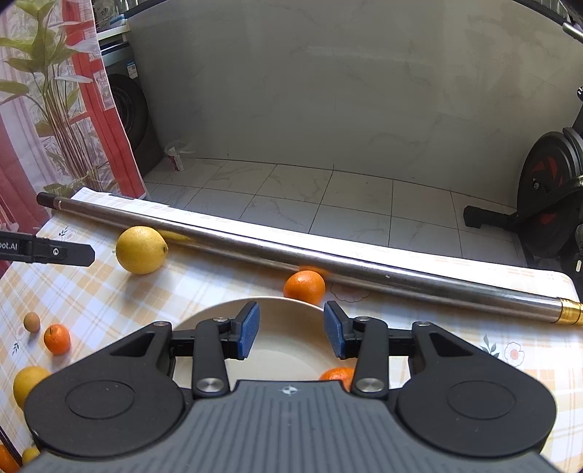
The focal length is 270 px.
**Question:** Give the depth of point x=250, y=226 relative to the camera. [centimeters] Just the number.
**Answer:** 35

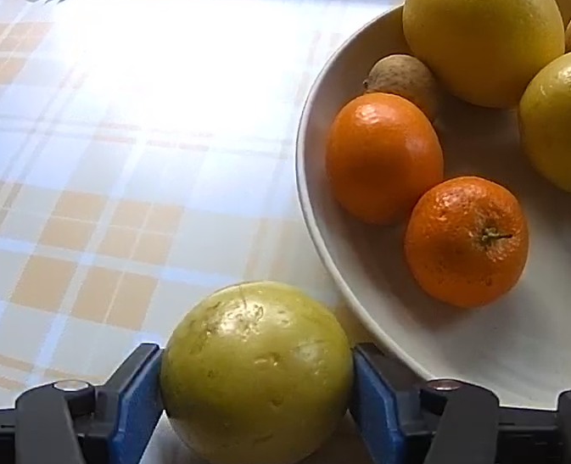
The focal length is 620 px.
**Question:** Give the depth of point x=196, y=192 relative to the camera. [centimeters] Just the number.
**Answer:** 22

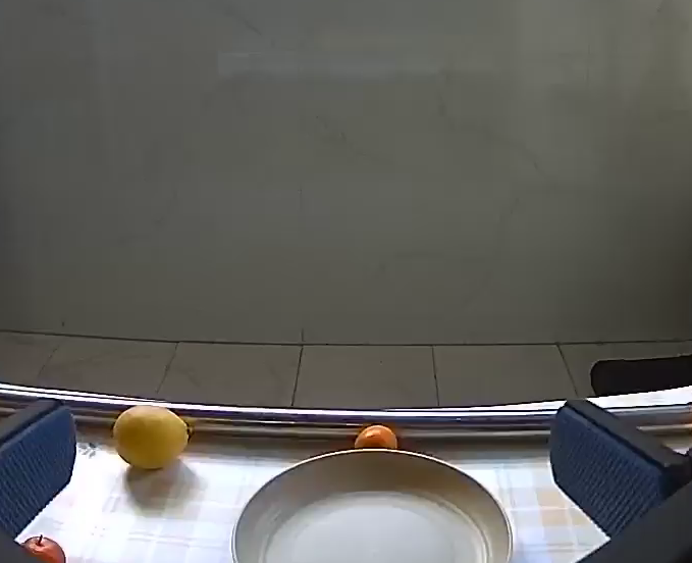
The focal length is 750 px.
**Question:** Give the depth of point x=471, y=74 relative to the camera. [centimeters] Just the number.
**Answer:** 149

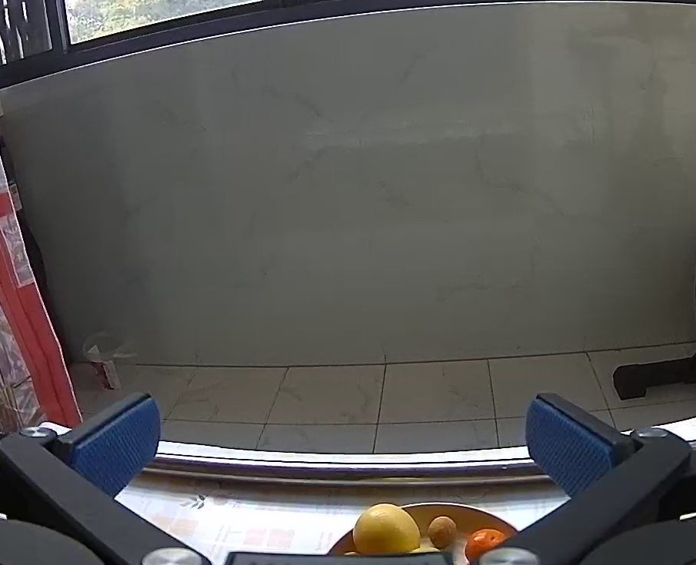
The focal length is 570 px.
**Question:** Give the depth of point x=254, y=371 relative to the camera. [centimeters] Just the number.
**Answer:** 172

